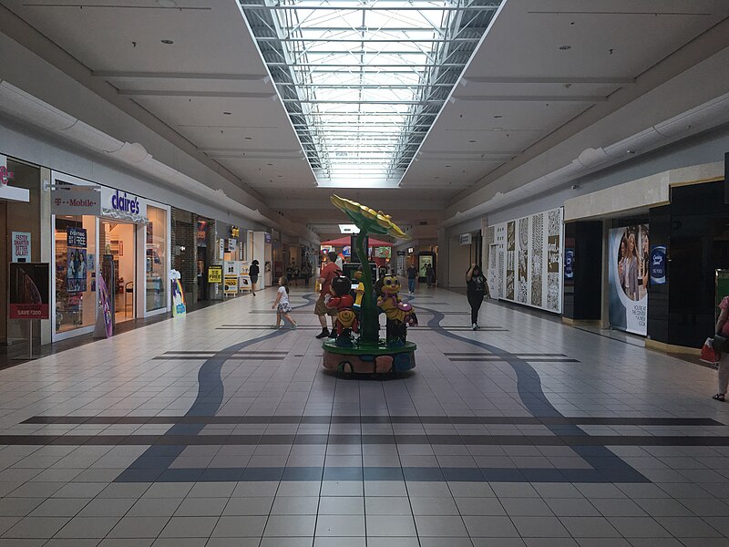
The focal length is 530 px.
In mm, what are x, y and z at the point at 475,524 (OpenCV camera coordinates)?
(628, 1425, 3033)

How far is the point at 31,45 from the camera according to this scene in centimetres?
804

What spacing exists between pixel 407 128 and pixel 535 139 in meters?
3.80

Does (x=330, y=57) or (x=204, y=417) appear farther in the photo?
(x=330, y=57)

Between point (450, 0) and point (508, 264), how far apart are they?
12.9 metres

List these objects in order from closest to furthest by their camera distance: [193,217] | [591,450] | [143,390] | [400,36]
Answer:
[591,450]
[143,390]
[400,36]
[193,217]

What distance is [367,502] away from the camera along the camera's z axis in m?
3.30

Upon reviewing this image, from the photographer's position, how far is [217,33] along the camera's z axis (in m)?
8.19

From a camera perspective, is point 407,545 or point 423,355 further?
point 423,355

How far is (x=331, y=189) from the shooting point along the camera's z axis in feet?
82.8

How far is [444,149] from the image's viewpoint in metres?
16.8

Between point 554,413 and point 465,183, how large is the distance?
19.6m

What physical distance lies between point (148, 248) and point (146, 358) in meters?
6.38

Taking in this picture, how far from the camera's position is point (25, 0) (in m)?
7.08

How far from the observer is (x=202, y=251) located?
19.2 meters

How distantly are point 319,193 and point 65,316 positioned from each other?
60.7 feet

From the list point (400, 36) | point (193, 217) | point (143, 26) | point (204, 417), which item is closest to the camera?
point (204, 417)

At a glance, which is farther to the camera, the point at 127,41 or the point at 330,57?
the point at 330,57

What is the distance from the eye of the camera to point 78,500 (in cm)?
332

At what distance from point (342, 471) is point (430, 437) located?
1.07m

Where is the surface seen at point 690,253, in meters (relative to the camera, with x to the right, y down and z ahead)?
(5.34, -0.32, 8.77)

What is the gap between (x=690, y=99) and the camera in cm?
817

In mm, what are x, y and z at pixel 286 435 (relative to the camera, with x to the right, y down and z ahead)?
(-671, 1394, 4605)
